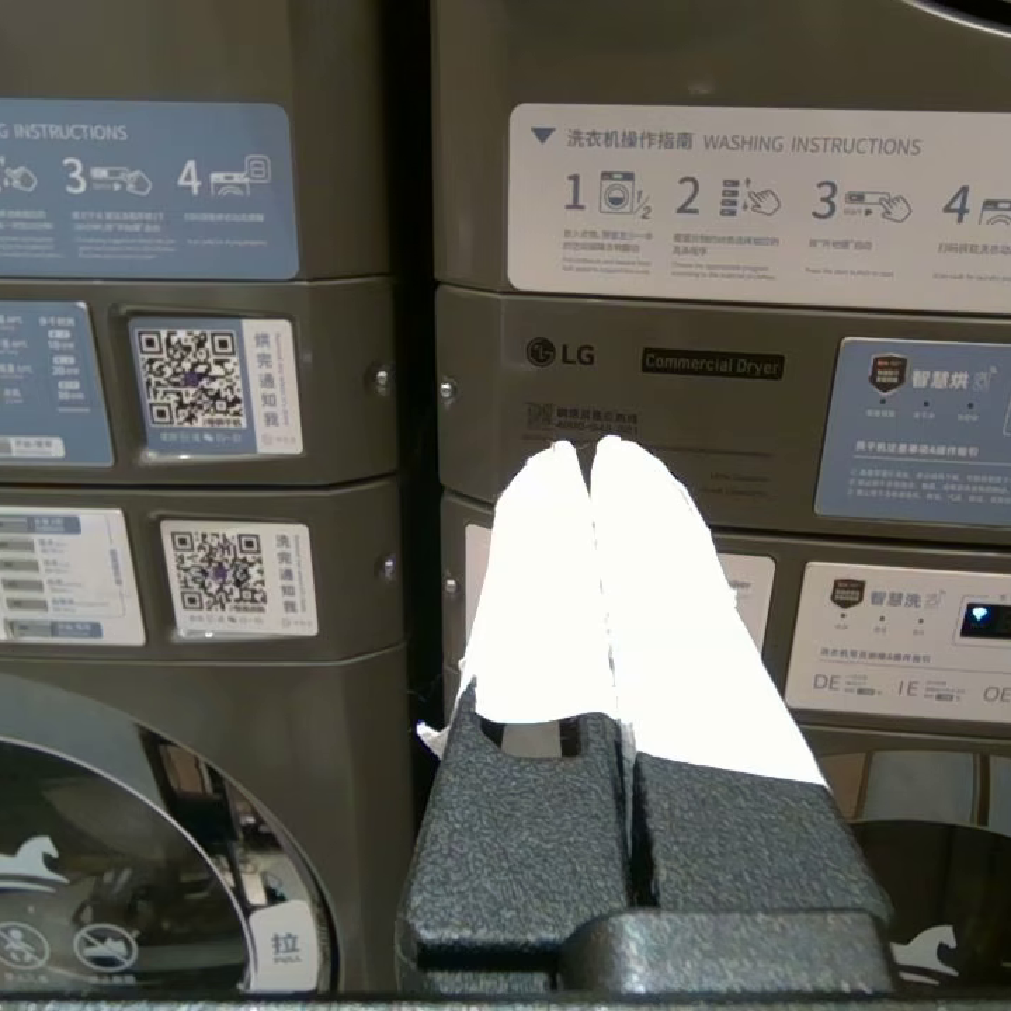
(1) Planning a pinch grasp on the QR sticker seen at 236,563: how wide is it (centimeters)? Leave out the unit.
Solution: 9.7
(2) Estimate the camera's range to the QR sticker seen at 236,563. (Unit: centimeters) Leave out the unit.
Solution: 61.4
